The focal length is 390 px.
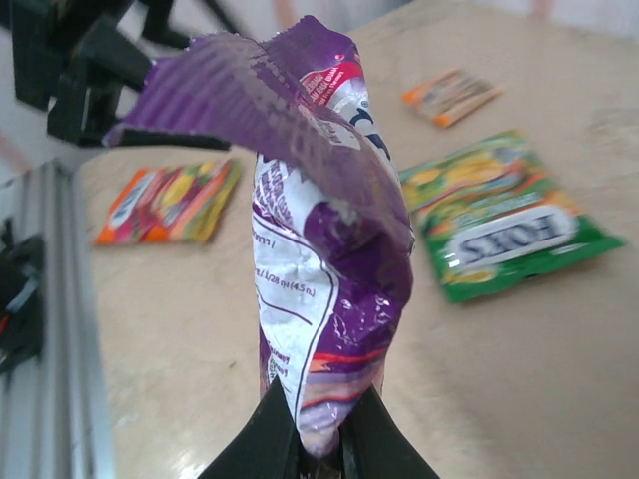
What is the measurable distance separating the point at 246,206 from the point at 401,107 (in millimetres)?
240

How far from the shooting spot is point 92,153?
2.247 ft

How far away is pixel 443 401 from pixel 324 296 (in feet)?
0.790

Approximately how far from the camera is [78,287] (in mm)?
436

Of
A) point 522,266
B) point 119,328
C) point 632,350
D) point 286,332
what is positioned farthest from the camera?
point 119,328

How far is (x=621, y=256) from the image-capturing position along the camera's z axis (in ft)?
0.987

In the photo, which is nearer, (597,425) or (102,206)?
(597,425)

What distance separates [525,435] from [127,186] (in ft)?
1.686

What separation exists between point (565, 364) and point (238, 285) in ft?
0.894

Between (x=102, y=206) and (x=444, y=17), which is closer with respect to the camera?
(x=102, y=206)

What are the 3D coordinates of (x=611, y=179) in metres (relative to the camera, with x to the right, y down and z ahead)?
(0.266, -0.052, 0.352)

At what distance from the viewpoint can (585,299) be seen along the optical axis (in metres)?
0.286

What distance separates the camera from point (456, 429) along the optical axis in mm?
252

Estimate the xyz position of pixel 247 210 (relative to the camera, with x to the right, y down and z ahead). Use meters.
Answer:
(-0.080, -0.031, 0.451)

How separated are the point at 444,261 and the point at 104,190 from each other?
48.1 cm

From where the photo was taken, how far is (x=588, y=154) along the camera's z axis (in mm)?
378

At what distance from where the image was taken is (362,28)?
712mm

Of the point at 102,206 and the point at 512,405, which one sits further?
the point at 102,206

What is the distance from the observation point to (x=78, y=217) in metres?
0.534

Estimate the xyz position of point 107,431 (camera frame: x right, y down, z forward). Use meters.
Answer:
(-0.168, 0.156, 0.313)

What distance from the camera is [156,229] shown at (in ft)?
1.421

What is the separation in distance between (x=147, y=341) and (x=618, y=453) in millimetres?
359

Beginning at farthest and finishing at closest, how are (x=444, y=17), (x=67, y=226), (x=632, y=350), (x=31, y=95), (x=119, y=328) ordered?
(x=444, y=17) > (x=67, y=226) > (x=119, y=328) > (x=632, y=350) > (x=31, y=95)
